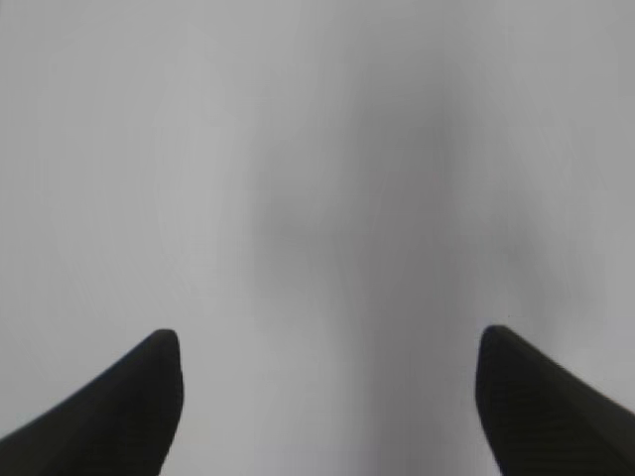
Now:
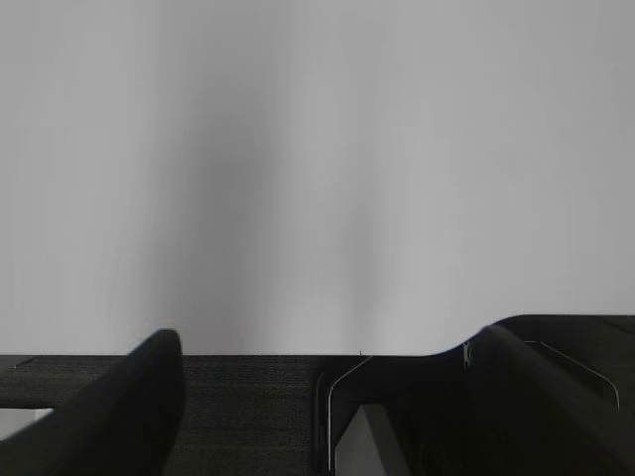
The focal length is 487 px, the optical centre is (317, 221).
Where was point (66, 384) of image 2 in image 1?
out of view
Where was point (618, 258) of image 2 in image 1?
out of view
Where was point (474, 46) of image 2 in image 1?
out of view
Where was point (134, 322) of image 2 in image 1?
out of view
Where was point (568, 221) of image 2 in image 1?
out of view
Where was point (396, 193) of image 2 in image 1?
out of view
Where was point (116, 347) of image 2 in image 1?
out of view
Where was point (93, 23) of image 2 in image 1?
out of view
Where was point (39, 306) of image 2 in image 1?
out of view
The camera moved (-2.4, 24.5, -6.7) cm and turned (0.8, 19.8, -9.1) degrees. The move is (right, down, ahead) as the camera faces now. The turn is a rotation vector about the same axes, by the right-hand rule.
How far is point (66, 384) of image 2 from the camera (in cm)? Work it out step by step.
Match in image 1: out of view, so can't triangulate
Depth ≈ 84.7 cm
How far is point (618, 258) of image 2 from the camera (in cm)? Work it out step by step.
Match in image 1: out of view, so can't triangulate
Depth ≈ 26.4 cm
